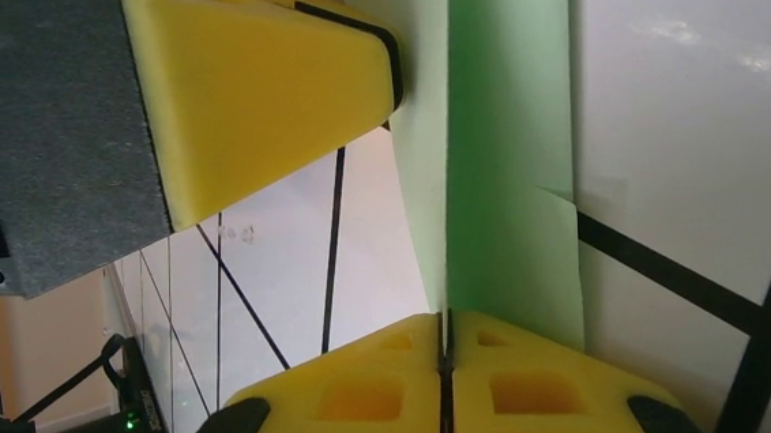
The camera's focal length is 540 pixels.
left-right and up-down from the tool axis to the sheet at pixel (511, 83) (metres): 0.01 right, 0.04 up
